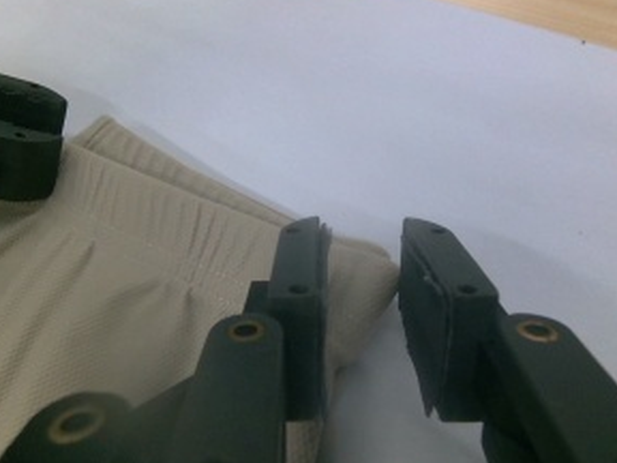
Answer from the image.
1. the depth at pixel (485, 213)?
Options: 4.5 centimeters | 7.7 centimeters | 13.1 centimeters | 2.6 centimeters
13.1 centimeters
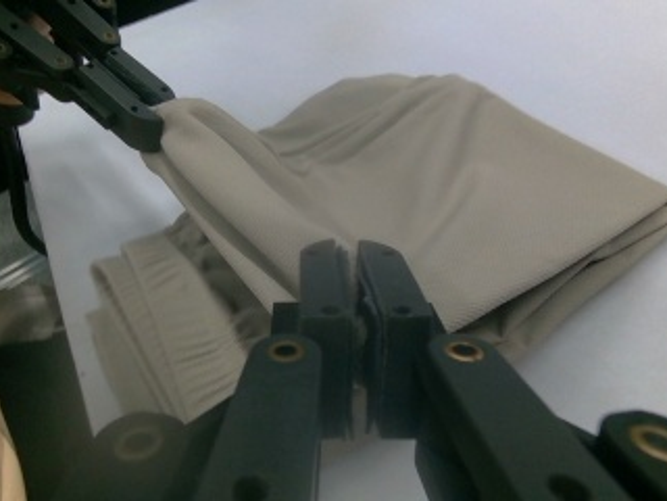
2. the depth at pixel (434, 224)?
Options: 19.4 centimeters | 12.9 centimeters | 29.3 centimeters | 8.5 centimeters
19.4 centimeters
